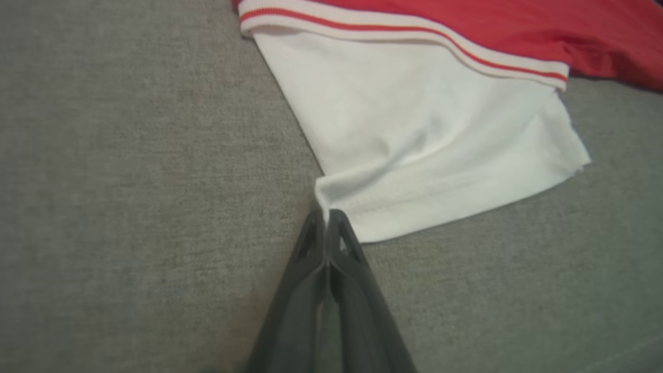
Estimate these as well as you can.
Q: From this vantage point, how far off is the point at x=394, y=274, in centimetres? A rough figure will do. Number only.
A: 10
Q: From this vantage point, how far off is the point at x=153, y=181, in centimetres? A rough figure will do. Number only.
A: 9
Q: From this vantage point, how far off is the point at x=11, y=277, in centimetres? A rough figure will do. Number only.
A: 7
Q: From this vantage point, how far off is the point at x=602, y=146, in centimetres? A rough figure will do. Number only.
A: 14
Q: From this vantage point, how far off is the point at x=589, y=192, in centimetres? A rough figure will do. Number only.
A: 13
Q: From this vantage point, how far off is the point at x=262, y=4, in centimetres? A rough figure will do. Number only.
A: 12
